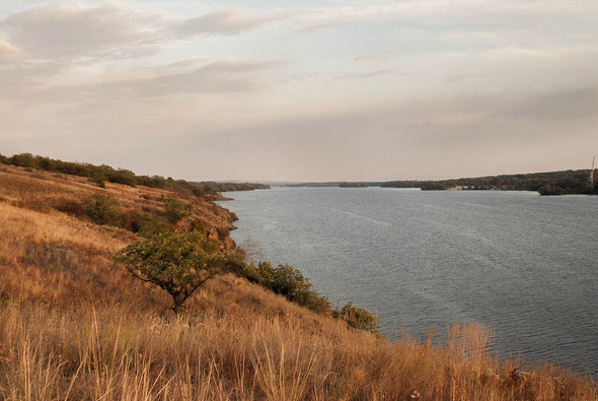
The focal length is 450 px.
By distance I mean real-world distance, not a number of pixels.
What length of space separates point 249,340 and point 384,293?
1125 inches

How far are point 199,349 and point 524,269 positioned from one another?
41.2m

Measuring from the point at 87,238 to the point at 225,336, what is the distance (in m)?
20.5

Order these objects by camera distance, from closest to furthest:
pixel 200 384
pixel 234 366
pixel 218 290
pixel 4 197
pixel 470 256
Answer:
pixel 200 384 < pixel 234 366 < pixel 218 290 < pixel 4 197 < pixel 470 256

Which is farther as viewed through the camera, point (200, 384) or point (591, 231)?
point (591, 231)

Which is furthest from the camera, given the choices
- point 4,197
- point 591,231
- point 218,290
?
point 591,231

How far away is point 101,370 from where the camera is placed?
169 inches

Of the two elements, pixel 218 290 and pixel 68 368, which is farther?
pixel 218 290

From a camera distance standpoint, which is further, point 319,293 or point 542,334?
point 319,293

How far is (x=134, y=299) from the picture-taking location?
14757 mm

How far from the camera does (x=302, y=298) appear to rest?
26414 millimetres

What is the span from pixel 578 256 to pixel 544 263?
18.5ft

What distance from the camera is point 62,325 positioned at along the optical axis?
5106mm

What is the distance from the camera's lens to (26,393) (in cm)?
318

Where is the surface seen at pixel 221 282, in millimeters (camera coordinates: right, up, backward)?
(-4120, -4231, -22972)

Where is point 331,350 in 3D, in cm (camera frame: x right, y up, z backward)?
(39, -197, -608)

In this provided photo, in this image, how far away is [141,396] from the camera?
354 centimetres

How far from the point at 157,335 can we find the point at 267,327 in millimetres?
2268

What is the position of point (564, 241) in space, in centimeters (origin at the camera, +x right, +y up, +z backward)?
(3013, -461, -5658)

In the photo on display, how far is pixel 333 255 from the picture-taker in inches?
1917

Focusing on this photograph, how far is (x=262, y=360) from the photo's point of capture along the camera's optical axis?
5.18 meters

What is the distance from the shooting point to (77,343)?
15.3ft

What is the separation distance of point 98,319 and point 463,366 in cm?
524
